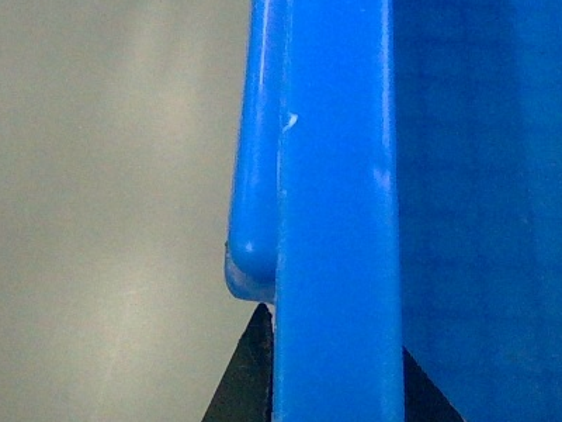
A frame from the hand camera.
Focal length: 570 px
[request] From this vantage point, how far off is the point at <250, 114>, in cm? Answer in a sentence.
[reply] Seen from the camera, the point at <250, 114> lies at a depth of 8.0 centimetres.
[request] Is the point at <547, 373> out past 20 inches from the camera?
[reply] no
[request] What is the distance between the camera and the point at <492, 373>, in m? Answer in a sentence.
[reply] The distance from the camera to the point at <492, 373> is 0.224 metres.
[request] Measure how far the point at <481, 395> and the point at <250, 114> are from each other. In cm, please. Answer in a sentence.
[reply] A straight line from the point at <481, 395> to the point at <250, 114> would be 18.8 centimetres long.
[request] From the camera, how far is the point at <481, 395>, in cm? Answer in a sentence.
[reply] The z-distance from the camera to the point at <481, 395> is 22.6 centimetres.
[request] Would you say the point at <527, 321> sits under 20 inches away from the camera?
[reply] yes
